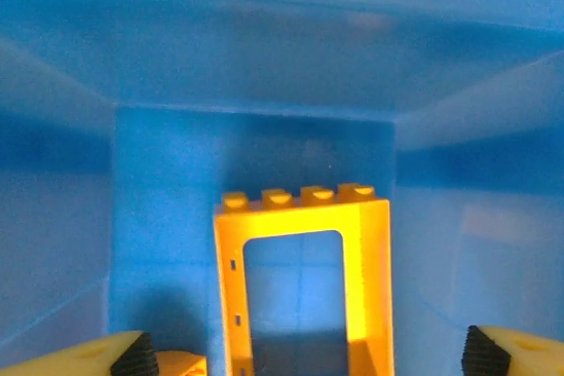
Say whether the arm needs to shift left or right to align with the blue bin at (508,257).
To line up with the blue bin at (508,257), the gripper must shift right.

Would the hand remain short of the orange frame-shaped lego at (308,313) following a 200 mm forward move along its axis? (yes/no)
No.

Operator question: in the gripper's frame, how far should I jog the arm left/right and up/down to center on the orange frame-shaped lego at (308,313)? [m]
To center the orange frame-shaped lego at (308,313) on the tool axis, the gripper moves 0.001 m right and 0.056 m down.

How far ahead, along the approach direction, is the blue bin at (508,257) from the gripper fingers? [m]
To be level with the blue bin at (508,257), the gripper must still advance 0.028 m.

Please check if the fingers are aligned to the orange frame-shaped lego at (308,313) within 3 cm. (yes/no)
No.

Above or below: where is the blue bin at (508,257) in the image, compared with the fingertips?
The blue bin at (508,257) appears above the fingertips in the image.

